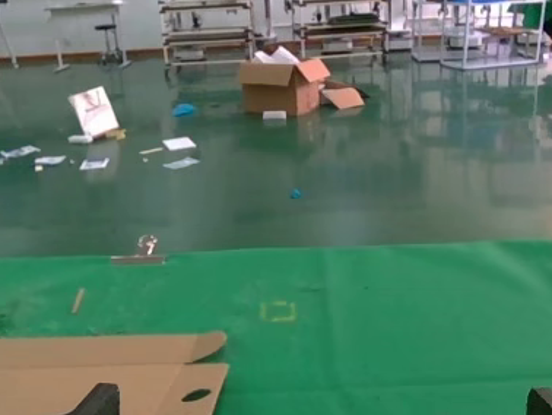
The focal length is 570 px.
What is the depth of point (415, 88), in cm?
529.0
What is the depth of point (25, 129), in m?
4.44
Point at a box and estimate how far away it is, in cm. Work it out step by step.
Position in the image: (272, 86)
Edges: (243, 89), (319, 86)
Span in pixels = √((319 - 243)² + (89 - 86)²) = 76 px
Real span ≈ 58.4 cm
Distance from the camera = focal length · real span / span in pixels = 570 · 58.4 / 76 = 438.0 cm
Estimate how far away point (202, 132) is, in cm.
428.7
